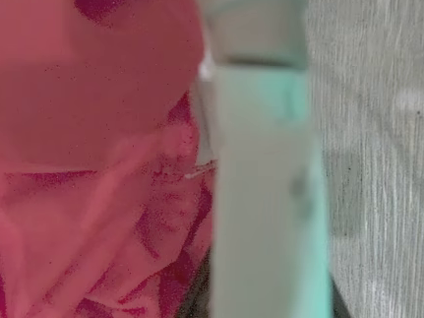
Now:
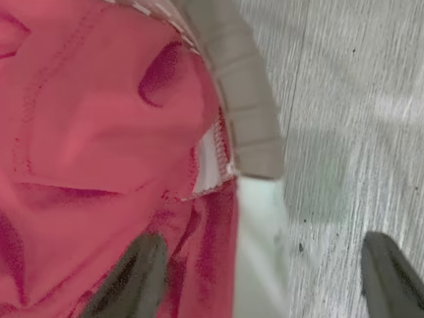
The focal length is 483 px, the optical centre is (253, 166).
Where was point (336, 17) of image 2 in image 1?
out of view
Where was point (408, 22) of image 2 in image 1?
out of view
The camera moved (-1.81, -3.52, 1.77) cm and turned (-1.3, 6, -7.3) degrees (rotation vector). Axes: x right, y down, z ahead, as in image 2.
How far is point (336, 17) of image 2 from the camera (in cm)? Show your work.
Same point in image 1: out of view, so can't triangulate
Depth by eye ≈ 23.4 cm
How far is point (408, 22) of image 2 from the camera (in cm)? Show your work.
Same point in image 1: out of view, so can't triangulate
Depth by eye ≈ 23.0 cm
